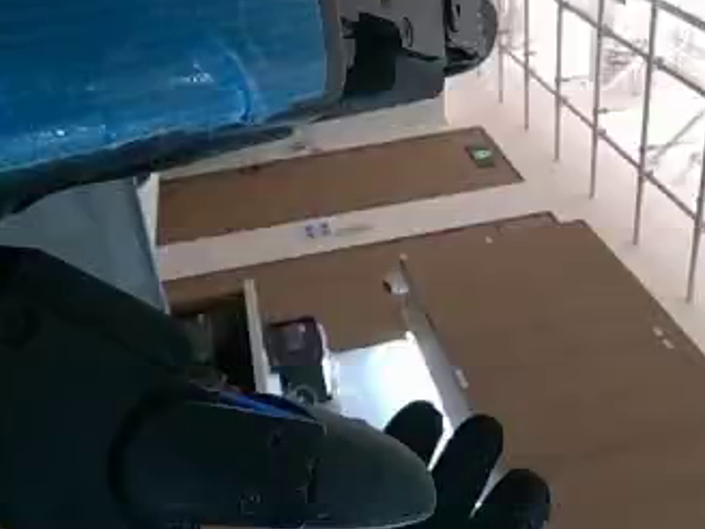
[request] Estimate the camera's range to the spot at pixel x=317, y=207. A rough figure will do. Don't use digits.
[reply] four hundred fifty-one centimetres
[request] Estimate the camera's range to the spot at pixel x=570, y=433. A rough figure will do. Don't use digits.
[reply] two hundred ninety-one centimetres
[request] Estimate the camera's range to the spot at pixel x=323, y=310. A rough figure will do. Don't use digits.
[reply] three hundred sixty-two centimetres
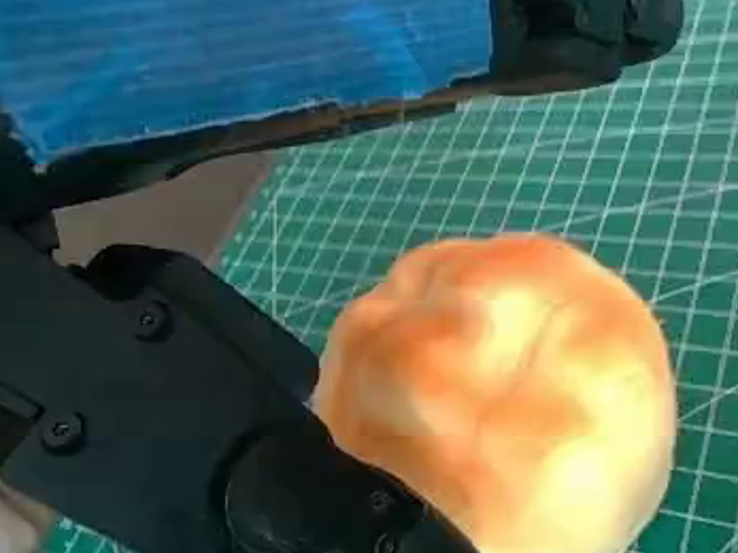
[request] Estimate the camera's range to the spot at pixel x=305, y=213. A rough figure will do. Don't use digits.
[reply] twenty-eight centimetres
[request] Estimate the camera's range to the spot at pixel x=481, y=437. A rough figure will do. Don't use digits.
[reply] fifteen centimetres
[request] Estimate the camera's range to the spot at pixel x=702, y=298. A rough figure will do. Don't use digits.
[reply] nineteen centimetres
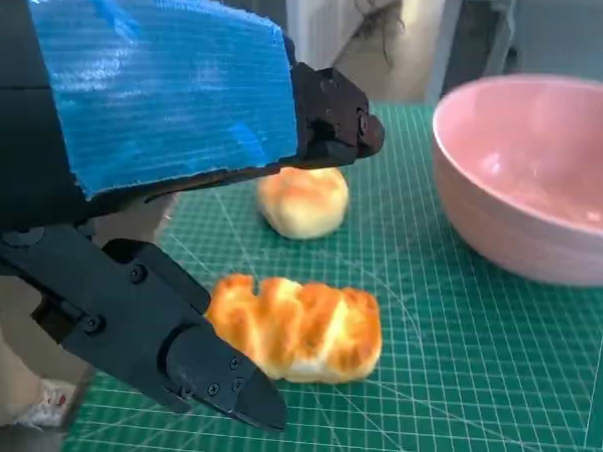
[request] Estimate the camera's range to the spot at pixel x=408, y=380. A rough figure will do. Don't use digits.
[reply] twenty-four centimetres
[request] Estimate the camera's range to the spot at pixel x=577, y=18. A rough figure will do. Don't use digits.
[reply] ninety-eight centimetres
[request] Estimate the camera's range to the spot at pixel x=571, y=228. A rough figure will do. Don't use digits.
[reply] twenty centimetres
